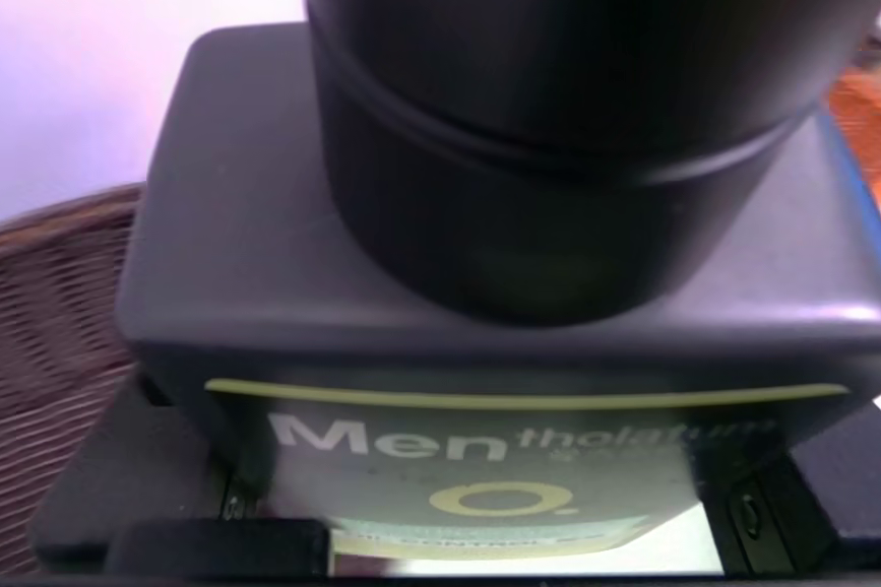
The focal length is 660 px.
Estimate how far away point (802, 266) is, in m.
0.078
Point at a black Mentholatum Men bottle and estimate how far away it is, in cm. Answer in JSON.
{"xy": [516, 288], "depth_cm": 7.1}
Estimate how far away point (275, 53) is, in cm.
10.3
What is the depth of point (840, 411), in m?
0.086
